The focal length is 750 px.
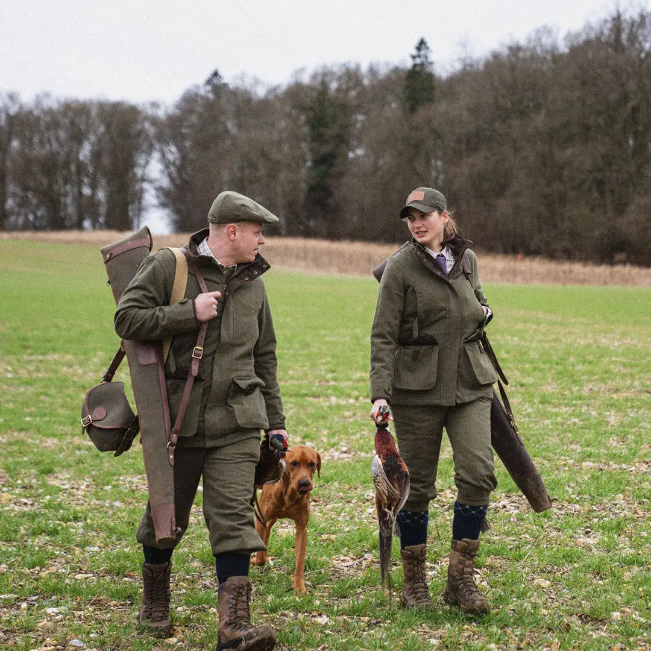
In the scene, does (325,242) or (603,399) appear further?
(325,242)

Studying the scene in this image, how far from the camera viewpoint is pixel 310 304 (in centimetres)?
3003

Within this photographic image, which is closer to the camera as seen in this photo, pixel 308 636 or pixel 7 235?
pixel 308 636

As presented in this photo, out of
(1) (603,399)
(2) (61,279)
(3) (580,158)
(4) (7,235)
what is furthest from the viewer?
(4) (7,235)

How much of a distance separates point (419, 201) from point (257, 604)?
2.78 meters

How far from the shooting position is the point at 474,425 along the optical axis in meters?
4.63

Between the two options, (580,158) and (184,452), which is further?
(580,158)

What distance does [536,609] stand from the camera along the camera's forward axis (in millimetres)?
4609

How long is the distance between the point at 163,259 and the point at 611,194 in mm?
57611

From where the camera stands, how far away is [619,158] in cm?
5488

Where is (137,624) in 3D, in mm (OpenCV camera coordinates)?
(-1128, 1794, 4484)

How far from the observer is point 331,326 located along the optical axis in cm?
2328

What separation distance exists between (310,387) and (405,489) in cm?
933

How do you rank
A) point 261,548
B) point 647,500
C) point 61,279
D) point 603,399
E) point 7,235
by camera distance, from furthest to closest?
point 7,235 > point 61,279 > point 603,399 > point 647,500 > point 261,548

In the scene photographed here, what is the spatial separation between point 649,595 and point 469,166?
62841 mm

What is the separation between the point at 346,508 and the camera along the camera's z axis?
7008 mm

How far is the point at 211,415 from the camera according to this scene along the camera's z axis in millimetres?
4121

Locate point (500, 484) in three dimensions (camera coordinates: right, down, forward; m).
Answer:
(1.75, 1.60, 7.51)

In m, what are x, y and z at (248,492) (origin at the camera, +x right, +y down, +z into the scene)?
(-0.43, 0.92, 4.12)

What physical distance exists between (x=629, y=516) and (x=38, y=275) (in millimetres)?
44870

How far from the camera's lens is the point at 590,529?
6184 millimetres

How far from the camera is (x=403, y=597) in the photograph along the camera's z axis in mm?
4727

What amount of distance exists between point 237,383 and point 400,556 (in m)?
2.32
